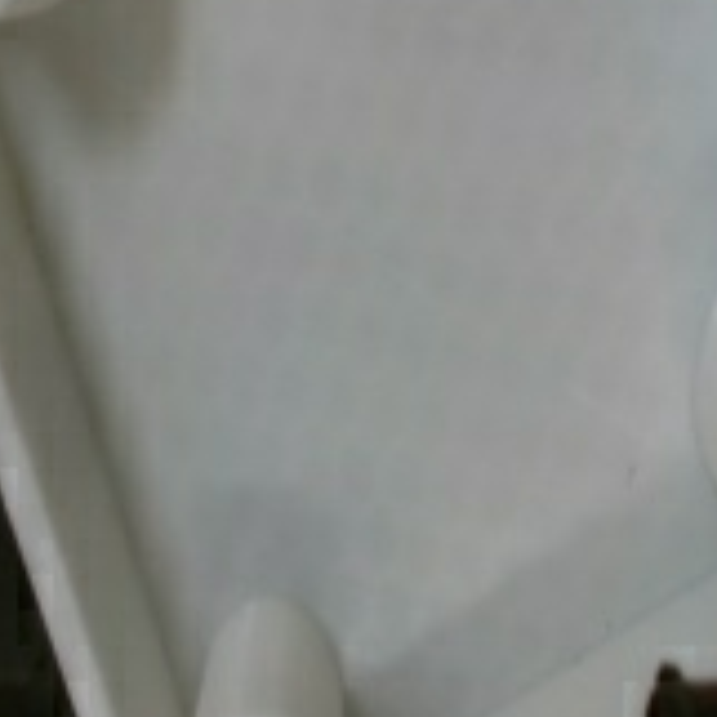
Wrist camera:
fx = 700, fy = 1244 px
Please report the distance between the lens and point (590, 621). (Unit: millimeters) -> 161 millimeters.
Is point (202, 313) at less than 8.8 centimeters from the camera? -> Nope.
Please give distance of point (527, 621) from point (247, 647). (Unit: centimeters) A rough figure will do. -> 6 centimeters.
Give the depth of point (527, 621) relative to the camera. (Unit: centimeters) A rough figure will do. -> 16 centimeters.
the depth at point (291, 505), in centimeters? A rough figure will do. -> 16 centimeters.
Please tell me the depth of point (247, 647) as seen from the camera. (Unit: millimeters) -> 148 millimeters.
